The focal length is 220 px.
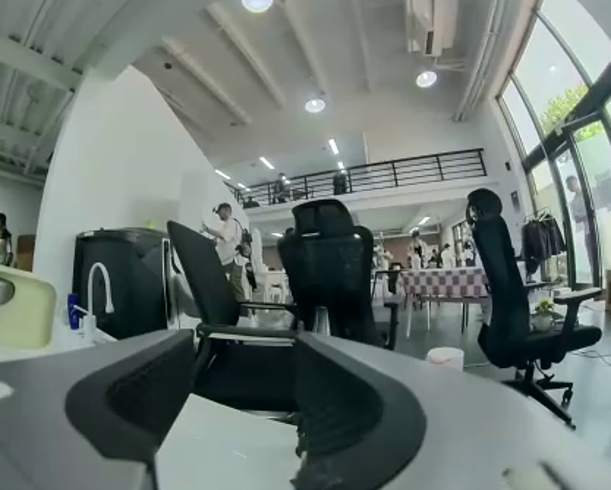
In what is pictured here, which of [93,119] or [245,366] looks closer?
[245,366]

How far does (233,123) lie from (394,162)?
5.219 meters

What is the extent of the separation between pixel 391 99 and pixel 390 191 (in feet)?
8.692

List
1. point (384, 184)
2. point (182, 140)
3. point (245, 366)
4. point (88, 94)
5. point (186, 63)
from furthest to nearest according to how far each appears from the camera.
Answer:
point (384, 184)
point (186, 63)
point (182, 140)
point (88, 94)
point (245, 366)

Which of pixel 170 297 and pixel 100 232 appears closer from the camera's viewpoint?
pixel 100 232

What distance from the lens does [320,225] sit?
1.047 meters

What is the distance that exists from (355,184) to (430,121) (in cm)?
273.5

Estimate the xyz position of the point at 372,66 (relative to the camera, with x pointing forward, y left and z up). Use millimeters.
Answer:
(4741, -1975, 4405)

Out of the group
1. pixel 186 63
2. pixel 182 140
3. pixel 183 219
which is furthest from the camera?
pixel 186 63

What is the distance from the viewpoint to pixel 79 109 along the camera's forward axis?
860mm

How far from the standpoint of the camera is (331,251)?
1039mm

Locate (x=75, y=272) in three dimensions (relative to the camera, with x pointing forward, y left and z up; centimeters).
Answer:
(93.3, 143.9, -22.1)

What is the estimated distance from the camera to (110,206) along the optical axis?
1372 millimetres

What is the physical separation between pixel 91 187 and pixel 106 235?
588 millimetres

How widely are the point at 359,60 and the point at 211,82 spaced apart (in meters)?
3.943

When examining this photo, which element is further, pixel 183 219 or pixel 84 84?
pixel 183 219

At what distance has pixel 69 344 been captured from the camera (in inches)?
20.44

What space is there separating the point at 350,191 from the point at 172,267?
5430 mm

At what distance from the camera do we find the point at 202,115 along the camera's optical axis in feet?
19.294

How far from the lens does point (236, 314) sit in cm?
91.6

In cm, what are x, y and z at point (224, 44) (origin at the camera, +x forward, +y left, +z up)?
(378.0, 162.0, 474.4)

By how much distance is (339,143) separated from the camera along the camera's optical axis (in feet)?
20.241

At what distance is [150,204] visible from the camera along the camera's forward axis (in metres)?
2.249
